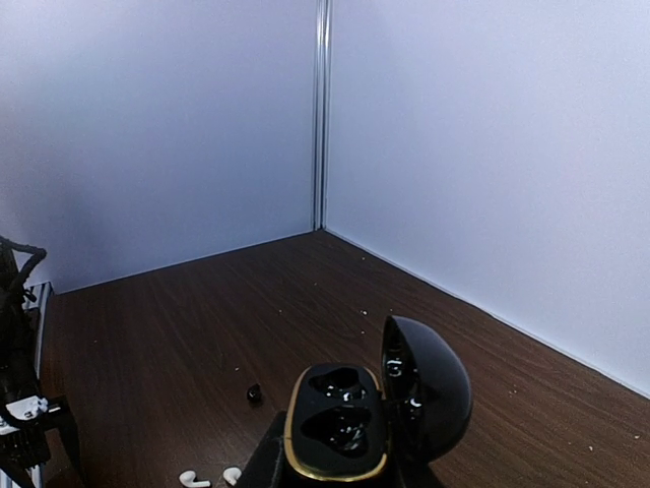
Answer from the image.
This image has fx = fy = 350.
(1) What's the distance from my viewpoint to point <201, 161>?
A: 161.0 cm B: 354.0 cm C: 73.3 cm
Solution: C
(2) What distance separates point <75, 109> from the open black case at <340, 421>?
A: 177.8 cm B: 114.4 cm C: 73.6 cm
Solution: C
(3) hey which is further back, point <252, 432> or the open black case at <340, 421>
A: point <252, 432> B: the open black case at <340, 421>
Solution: A
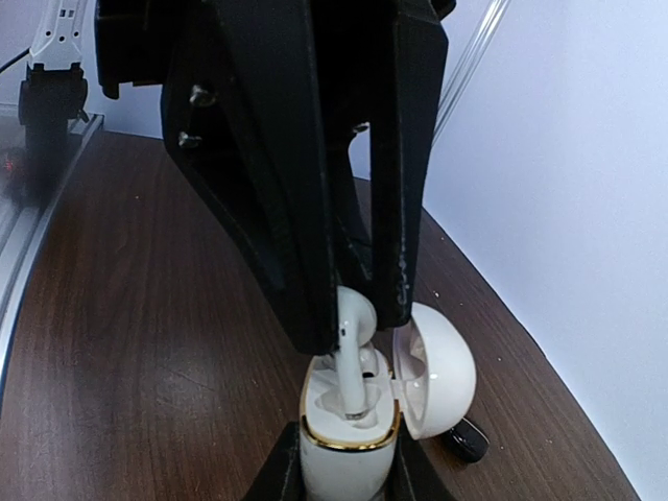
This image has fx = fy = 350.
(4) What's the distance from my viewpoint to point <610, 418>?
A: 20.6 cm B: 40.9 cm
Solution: B
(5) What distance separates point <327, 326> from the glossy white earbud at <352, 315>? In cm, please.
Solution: 0.8 cm.
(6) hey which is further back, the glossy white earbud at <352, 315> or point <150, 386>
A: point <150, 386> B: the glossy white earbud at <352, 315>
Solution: A
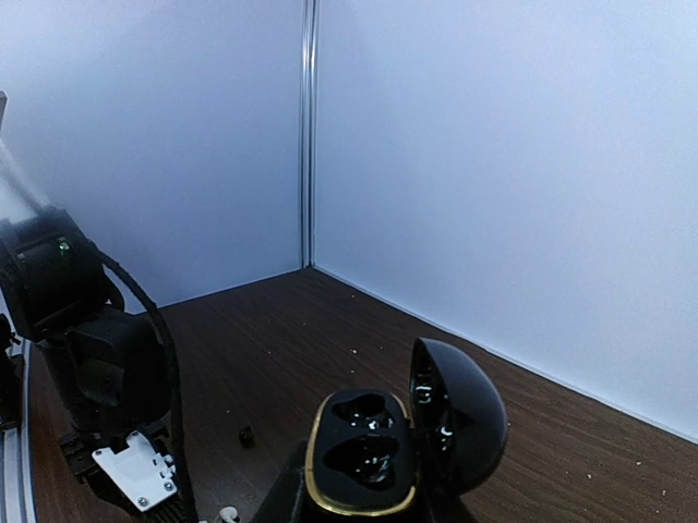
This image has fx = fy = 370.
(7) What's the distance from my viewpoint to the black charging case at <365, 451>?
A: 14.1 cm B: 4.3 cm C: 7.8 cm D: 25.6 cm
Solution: C
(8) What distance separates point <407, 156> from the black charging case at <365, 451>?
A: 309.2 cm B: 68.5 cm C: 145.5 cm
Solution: B
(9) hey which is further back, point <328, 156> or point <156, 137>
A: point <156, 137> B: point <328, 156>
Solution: B
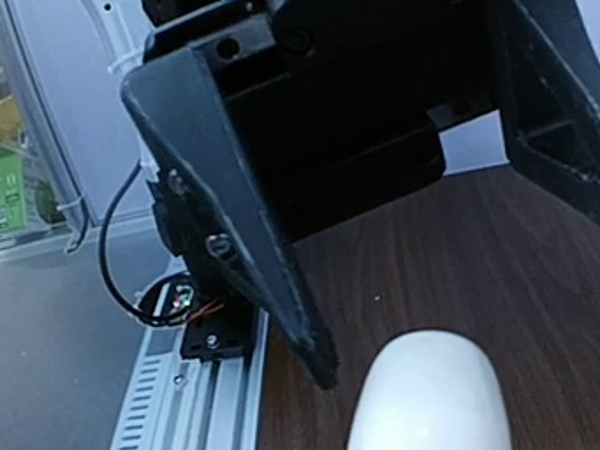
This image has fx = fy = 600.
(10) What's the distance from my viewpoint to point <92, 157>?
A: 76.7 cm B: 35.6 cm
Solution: A
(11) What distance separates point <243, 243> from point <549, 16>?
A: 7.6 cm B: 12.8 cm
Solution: A
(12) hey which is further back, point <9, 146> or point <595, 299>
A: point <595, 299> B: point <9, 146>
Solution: B
